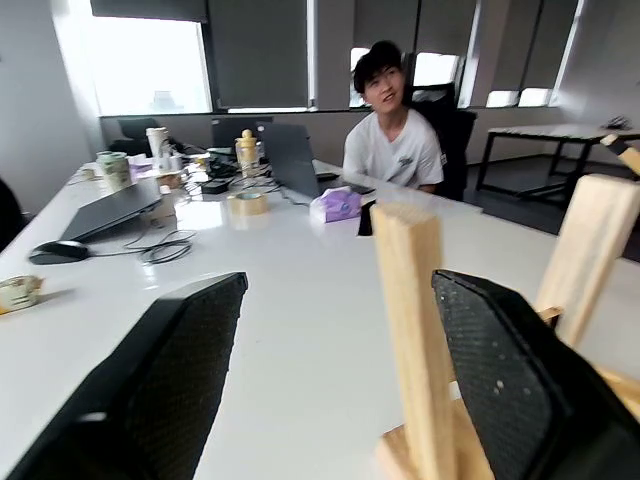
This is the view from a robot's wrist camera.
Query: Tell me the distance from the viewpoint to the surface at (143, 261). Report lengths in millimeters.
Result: Somewhere near 614 mm.
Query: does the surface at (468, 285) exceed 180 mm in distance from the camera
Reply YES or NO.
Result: NO
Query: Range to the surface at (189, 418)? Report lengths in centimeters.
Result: 6.6 cm from the camera.
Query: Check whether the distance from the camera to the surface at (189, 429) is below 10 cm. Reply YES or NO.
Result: YES
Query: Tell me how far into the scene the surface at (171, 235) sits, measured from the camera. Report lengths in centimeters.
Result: The surface at (171, 235) sits about 72.7 cm away.
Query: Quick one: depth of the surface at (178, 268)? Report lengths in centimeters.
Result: That's 58.5 cm.
